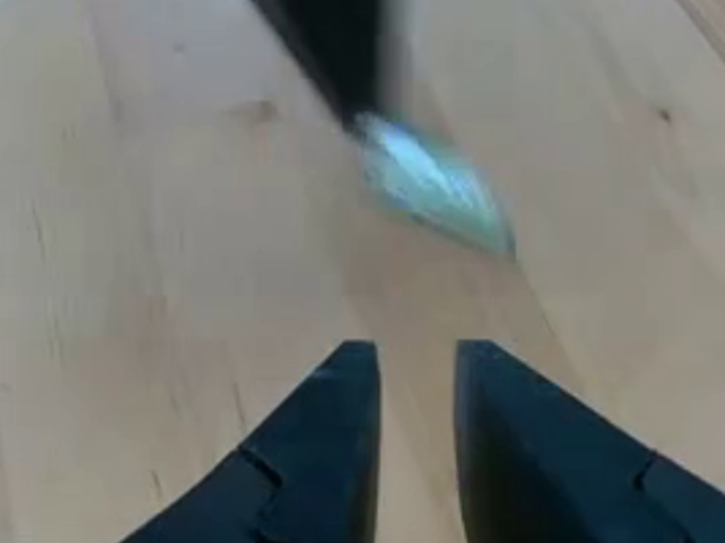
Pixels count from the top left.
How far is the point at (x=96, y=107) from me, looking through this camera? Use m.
0.267
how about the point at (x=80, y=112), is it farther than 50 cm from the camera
No
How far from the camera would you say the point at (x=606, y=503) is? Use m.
0.066
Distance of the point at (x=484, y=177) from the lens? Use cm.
26.0
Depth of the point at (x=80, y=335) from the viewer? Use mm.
228
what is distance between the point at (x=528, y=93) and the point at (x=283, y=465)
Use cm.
22.5
